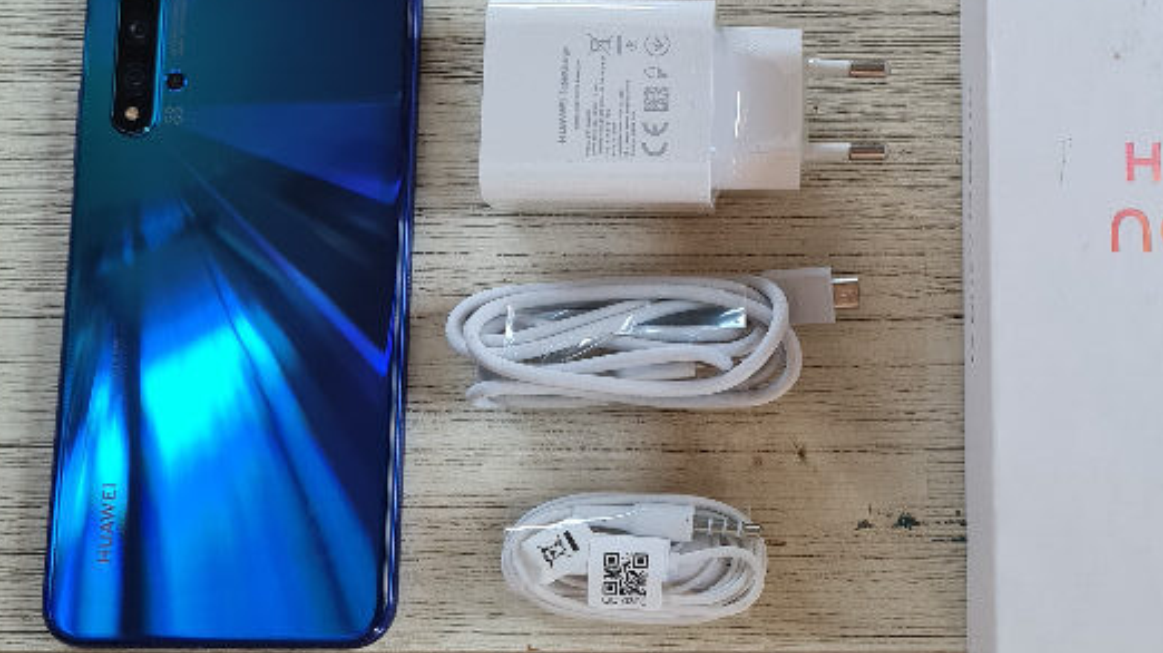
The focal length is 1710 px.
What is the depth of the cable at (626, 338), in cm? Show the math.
Endpoints: (447, 321), (858, 303)
Actual span ≈ 8.7 cm
Apparent span = √((858 − 447)² + (321 − 303)²) = 411 px
Distance from the camera = focal length × actual span / apparent span = 1710 × 8.7 / 411 = 36.2 cm
